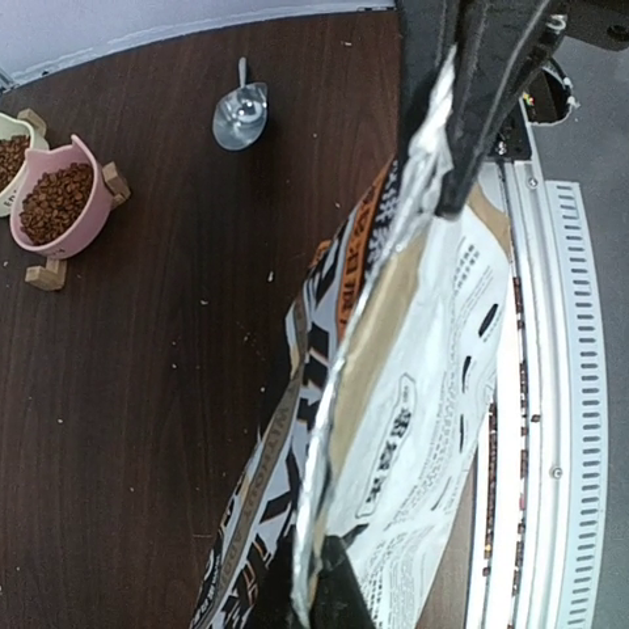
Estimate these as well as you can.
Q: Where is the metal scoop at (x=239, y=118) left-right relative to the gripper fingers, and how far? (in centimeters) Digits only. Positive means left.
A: 7.2
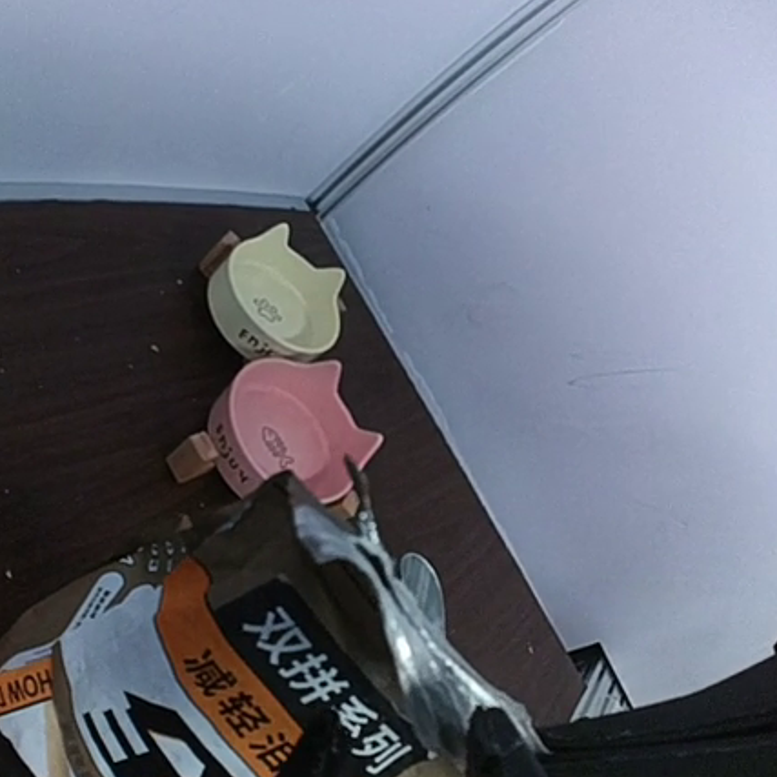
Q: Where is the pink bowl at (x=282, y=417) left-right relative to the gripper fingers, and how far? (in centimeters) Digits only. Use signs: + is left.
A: 10.8
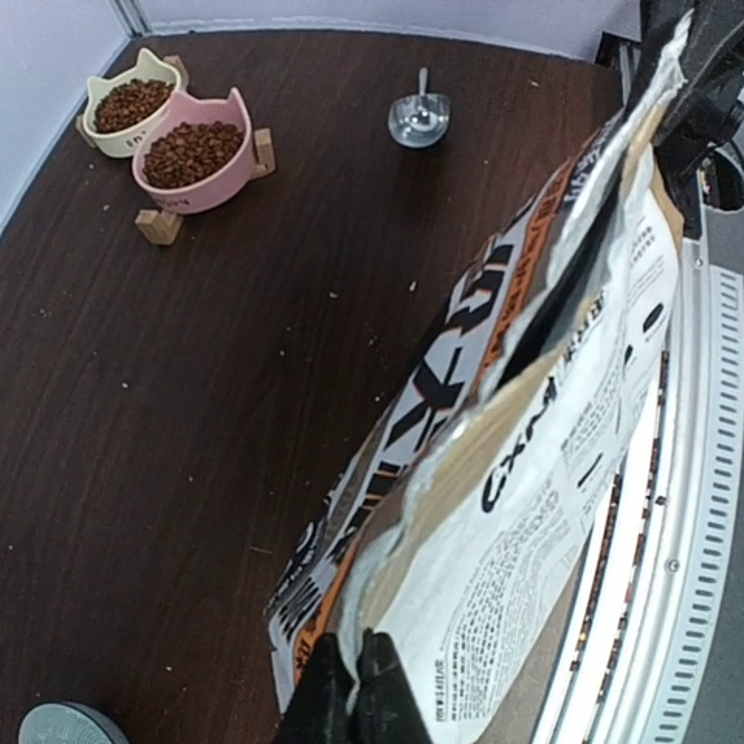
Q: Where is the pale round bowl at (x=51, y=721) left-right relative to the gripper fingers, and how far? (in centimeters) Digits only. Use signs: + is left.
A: 23.9
